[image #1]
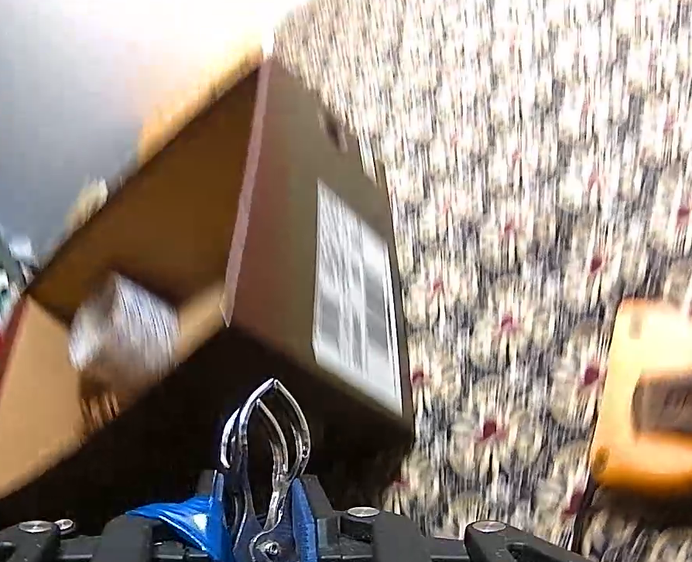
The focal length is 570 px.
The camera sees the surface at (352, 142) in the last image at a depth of 338 millimetres.
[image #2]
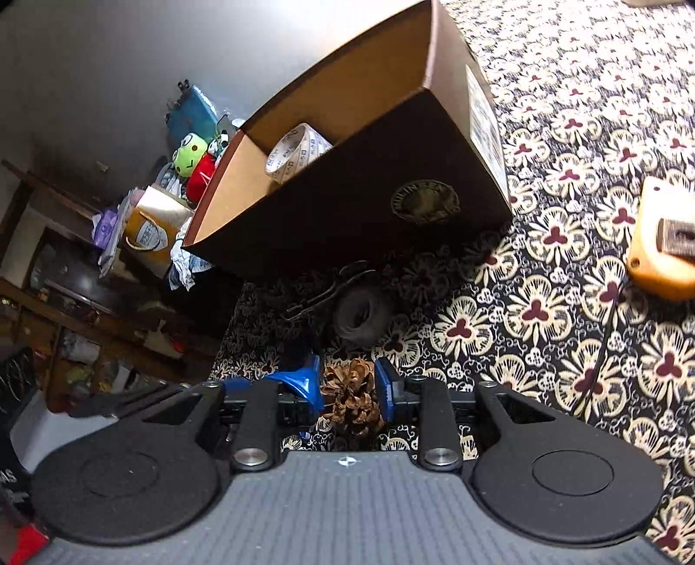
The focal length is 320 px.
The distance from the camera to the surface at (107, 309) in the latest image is 3219 millimetres.
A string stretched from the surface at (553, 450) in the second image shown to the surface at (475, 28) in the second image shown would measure 472 millimetres.
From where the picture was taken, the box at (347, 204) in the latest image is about 187 millimetres away.
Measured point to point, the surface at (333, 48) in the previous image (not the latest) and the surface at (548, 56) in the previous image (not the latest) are 253 millimetres apart.
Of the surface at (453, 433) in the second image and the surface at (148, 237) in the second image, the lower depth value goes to the surface at (453, 433) in the second image.
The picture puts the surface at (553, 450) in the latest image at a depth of 50 millimetres.
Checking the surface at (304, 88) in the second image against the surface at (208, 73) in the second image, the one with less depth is the surface at (304, 88) in the second image.
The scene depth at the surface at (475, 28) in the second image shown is 307 millimetres.
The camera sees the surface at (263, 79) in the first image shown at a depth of 281 millimetres.
